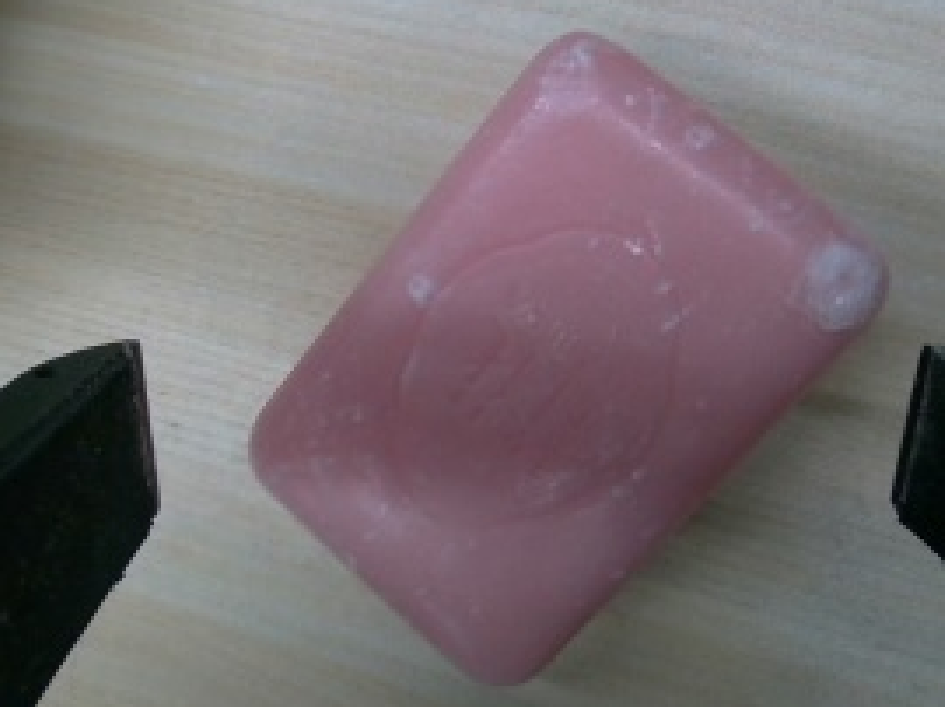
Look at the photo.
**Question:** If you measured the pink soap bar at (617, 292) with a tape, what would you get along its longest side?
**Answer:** That's around 76 millimeters.

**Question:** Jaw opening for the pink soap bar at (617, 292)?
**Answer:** Best guess: 52 millimeters.

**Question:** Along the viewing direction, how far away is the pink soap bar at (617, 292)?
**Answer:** Close to 95 millimeters.

